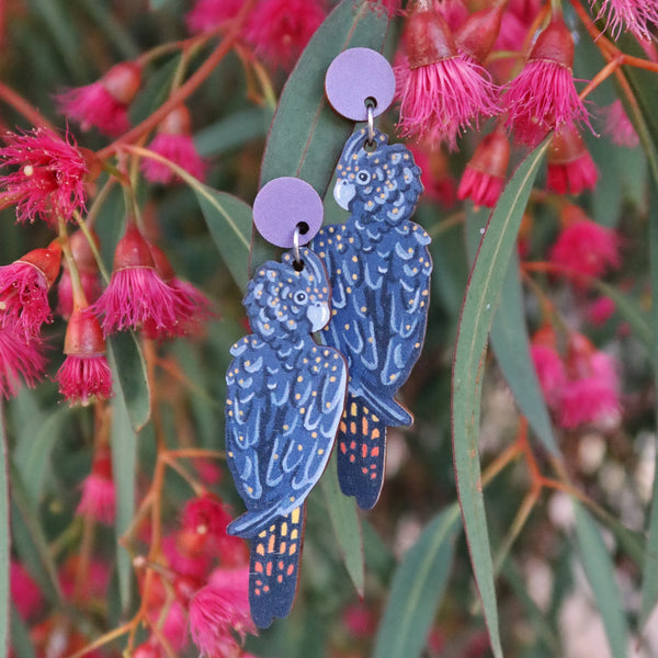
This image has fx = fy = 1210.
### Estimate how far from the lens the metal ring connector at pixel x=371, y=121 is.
about 172mm

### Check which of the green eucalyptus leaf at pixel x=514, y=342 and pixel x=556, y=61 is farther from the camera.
the green eucalyptus leaf at pixel x=514, y=342

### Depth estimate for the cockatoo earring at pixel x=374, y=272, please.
about 174mm

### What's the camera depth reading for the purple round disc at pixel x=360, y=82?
about 171mm

